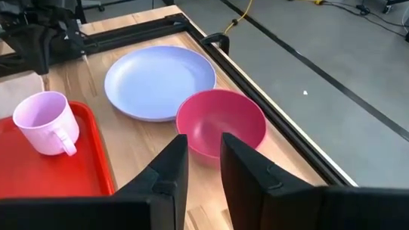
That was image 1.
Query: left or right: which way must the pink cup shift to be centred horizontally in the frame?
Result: right
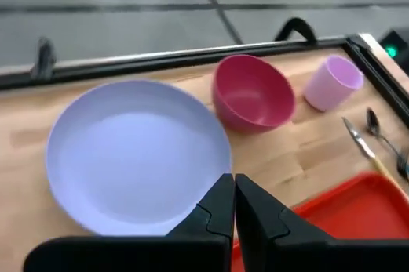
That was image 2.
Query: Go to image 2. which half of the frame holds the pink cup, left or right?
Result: right
